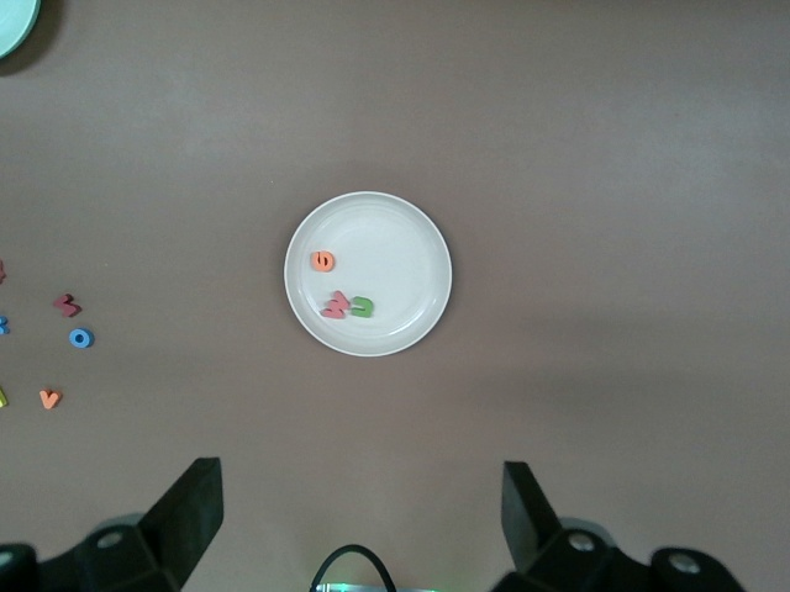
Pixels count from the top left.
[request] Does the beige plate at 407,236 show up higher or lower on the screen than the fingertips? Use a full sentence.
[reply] In the shot, the beige plate at 407,236 appears higher than the fingertips.
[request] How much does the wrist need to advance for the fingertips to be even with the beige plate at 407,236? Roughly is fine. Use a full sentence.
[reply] Measured along the approach axis, the fingertips are short of the beige plate at 407,236 by 42cm.
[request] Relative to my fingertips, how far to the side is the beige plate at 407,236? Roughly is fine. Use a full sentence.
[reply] To line the gripper up with the beige plate at 407,236, it needs to move 3cm right.
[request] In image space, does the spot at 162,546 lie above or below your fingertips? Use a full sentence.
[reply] The spot at 162,546 appears below the fingertips in the shot.
